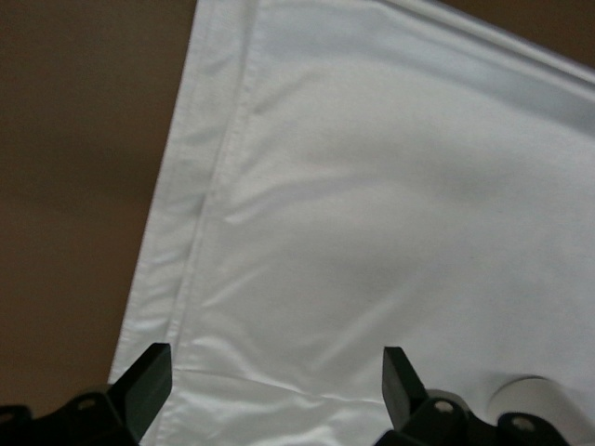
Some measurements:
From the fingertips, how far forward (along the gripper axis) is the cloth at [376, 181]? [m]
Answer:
For the fingertips to be even with the cloth at [376, 181], the arm must advance 0.147 m.
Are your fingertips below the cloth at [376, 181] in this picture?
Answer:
Yes.
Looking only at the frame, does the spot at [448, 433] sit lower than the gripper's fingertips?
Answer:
Yes.
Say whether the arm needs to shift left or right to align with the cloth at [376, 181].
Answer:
In this image, the cloth at [376, 181] sits on the gripper's right.
